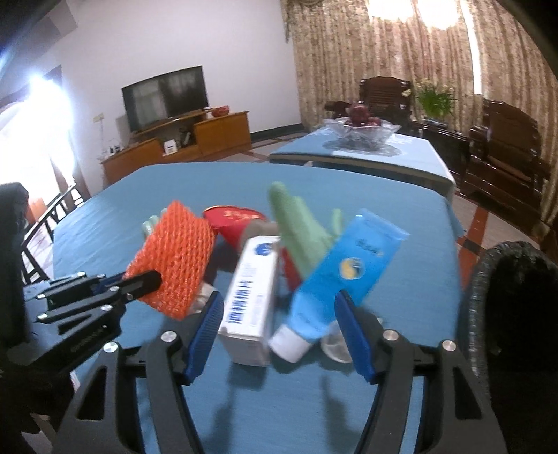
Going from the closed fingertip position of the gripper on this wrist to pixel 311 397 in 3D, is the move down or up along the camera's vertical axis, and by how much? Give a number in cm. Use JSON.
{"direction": "down", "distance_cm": 8.4}

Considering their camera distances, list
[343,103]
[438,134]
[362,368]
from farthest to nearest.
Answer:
[343,103]
[438,134]
[362,368]

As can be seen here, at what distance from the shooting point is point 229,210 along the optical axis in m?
0.272

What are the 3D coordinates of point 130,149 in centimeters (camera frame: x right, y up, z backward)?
(-180.5, 107.0, -198.4)

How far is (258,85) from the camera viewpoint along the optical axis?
2.888m

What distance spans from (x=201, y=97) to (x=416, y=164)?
290.2 cm

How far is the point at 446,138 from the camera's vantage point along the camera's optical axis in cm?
135.4

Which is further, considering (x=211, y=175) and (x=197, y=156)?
(x=197, y=156)

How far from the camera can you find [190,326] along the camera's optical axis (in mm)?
77

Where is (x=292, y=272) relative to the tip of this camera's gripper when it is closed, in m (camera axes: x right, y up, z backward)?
(0.011, 0.007, -0.051)

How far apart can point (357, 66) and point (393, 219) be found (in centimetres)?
319.8

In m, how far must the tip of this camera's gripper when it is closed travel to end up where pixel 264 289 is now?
0.026

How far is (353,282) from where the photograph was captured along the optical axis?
0.496 feet

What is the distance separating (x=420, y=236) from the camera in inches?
10.07

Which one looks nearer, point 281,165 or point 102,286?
point 102,286

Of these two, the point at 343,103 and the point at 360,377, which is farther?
the point at 343,103

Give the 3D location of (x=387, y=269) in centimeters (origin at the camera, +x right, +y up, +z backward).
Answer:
(12.3, -3.6, -22.0)

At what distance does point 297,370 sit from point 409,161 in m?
0.608

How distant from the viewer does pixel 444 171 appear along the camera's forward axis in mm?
451

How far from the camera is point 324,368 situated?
0.478ft

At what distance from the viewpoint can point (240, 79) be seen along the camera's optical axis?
2.655 m

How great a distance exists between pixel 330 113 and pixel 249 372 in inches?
147.08

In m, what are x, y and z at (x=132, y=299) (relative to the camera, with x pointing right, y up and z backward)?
(-0.107, -0.045, -0.126)

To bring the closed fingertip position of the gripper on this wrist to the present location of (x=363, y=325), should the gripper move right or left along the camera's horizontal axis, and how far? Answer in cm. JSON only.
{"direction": "right", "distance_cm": 3.3}

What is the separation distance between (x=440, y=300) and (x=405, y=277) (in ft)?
0.167

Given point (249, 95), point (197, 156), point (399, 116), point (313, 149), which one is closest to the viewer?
point (313, 149)

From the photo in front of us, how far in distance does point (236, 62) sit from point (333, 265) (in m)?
3.655
